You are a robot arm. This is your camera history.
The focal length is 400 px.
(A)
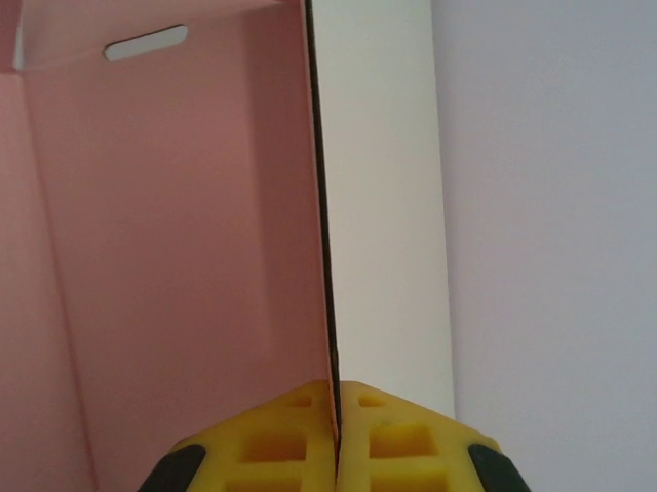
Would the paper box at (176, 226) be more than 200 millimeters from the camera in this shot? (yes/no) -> no
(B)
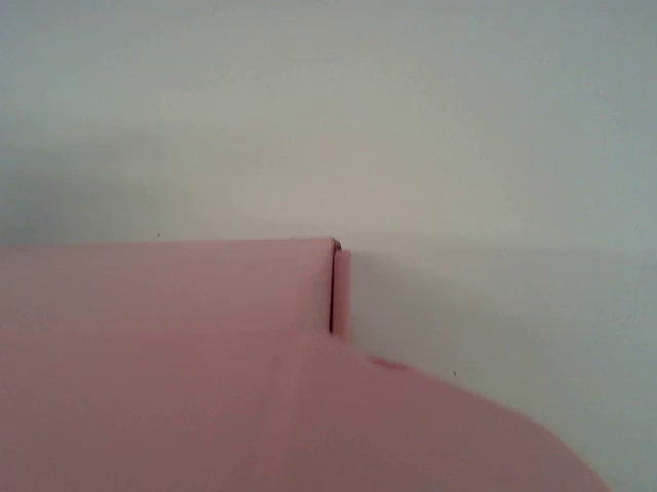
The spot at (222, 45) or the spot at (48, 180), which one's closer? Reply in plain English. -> The spot at (48, 180), by the look of it.
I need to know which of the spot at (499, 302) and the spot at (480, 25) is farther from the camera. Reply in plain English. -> the spot at (480, 25)
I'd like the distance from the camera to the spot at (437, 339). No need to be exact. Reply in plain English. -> 160 millimeters.
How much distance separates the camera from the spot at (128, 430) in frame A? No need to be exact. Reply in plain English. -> Roughly 108 millimeters from the viewpoint.
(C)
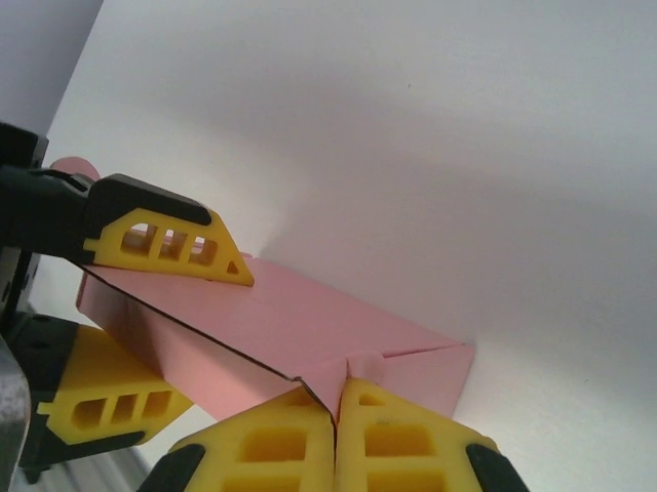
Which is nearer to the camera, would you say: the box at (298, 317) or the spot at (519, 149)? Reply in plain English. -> The nearer one is the box at (298, 317).
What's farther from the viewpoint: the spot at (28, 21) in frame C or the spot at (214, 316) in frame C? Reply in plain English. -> I think the spot at (28, 21) in frame C.
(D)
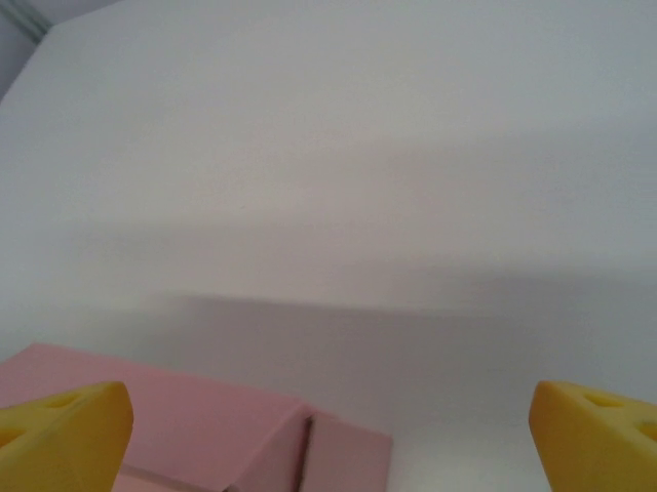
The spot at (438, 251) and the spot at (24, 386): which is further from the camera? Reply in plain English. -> The spot at (438, 251) is farther.
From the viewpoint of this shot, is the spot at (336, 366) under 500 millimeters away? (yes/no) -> yes
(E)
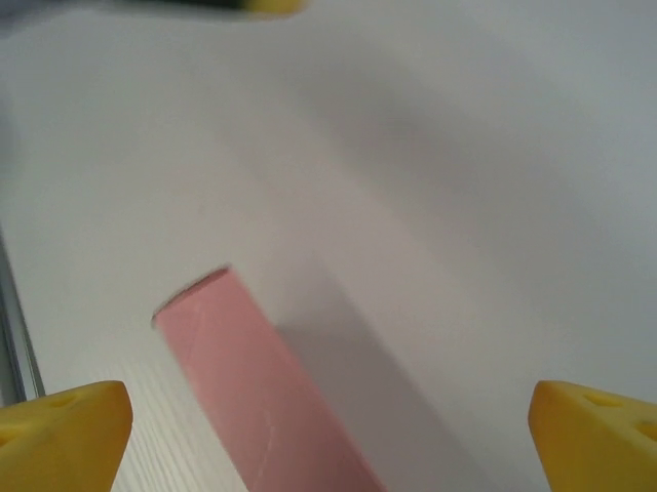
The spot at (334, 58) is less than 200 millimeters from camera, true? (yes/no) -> no
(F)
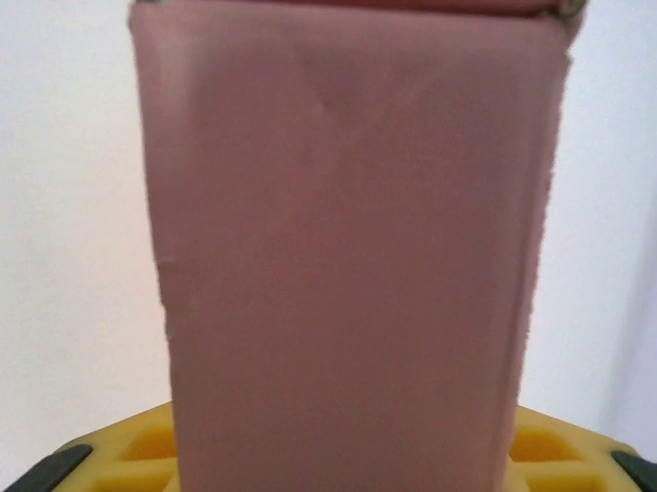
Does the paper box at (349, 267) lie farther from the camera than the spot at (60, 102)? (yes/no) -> no
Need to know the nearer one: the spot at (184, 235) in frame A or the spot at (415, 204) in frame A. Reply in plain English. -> It looks like the spot at (184, 235) in frame A is nearer.
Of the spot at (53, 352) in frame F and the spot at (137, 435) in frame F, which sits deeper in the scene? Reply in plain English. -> The spot at (53, 352) in frame F is deeper.
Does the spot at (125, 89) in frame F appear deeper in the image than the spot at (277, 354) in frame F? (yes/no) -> yes
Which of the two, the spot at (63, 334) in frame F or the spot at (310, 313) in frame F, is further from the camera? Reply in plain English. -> The farther one is the spot at (63, 334) in frame F.
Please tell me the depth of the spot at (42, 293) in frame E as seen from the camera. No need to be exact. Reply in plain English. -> Depth: 302 millimeters.
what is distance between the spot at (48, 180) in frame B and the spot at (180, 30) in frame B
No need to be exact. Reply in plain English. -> Estimated: 207 millimeters.
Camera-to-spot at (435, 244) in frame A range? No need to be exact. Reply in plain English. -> It's about 468 millimeters away.
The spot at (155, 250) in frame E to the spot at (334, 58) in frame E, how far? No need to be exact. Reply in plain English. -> 257 millimeters or so.
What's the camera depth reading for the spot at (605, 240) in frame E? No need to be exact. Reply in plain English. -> It's about 289 millimeters away.
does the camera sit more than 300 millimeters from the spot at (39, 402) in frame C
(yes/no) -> no
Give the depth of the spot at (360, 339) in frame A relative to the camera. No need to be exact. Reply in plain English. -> The spot at (360, 339) in frame A sits about 323 millimeters away.
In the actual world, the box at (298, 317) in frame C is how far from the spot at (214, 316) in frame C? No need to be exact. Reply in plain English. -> Close to 28 millimeters.
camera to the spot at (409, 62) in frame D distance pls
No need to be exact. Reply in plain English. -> That's 323 millimeters.
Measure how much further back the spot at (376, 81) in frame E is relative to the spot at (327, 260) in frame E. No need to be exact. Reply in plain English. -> It's 87 millimeters deeper.
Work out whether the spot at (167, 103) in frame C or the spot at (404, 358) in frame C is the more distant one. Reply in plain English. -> That's the spot at (167, 103) in frame C.
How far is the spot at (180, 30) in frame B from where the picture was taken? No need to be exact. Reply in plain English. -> Depth: 369 millimeters.
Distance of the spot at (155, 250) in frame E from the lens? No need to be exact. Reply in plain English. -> It's about 311 millimeters away.
